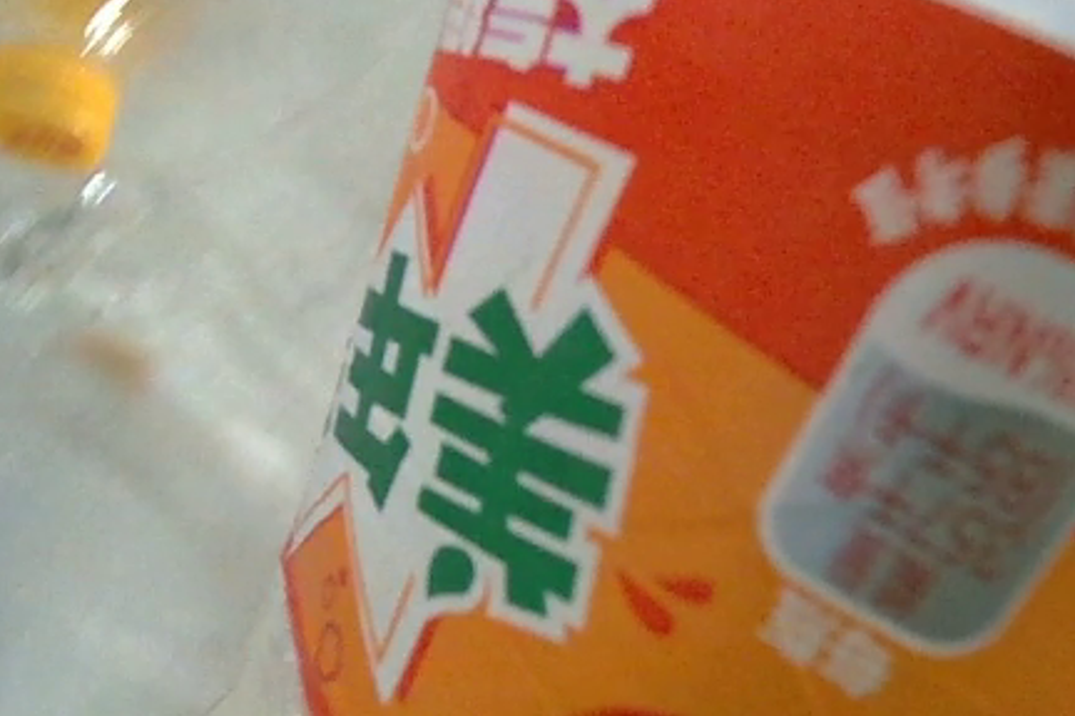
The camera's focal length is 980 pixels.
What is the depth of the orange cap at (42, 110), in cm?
24.9
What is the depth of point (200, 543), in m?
0.25
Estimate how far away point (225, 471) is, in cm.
26.2
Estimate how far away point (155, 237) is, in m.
0.28
